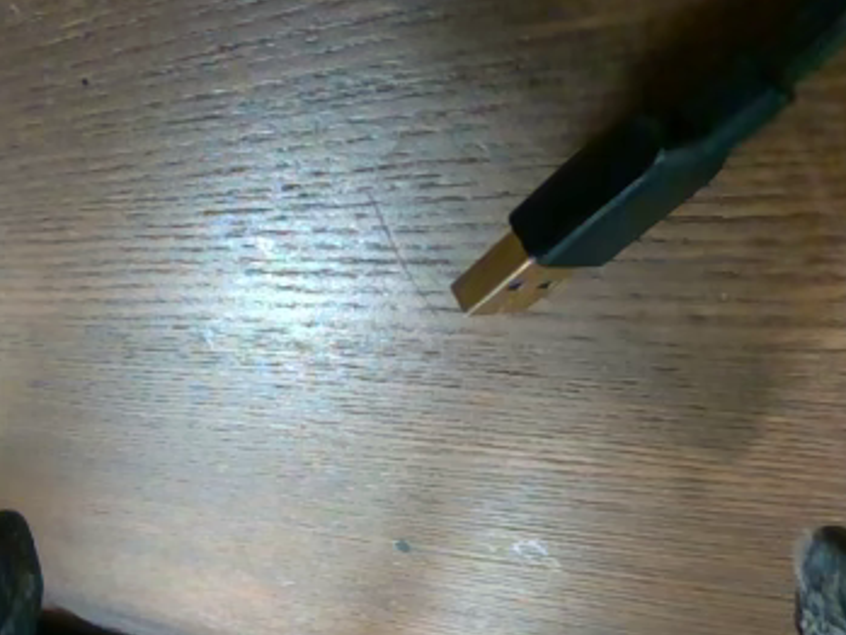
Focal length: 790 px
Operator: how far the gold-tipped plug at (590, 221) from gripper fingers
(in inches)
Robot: about 1.8 inches
